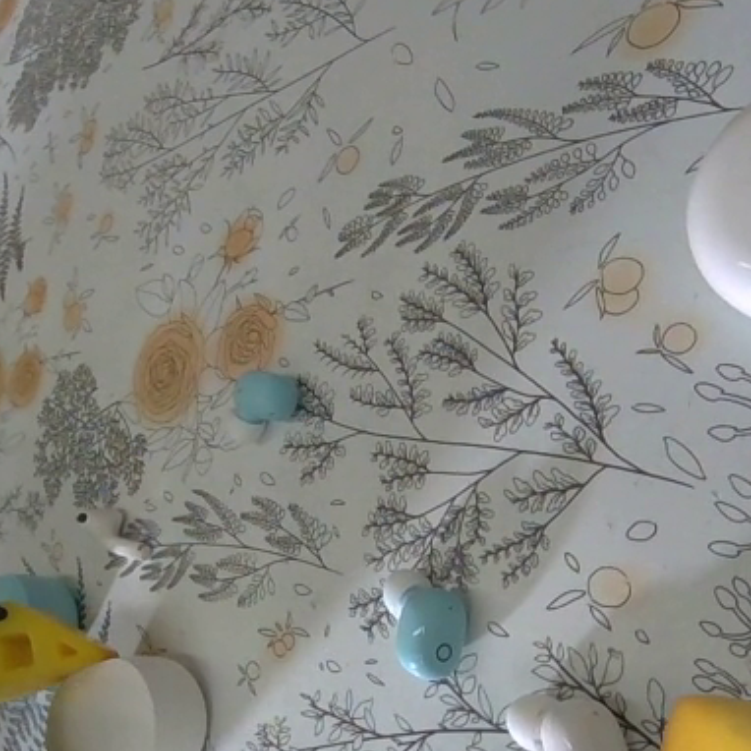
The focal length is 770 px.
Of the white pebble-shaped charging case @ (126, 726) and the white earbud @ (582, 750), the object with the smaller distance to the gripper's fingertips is the white earbud.
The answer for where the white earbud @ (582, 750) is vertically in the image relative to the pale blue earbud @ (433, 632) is down.
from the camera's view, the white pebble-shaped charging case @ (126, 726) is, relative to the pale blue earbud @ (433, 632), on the left.
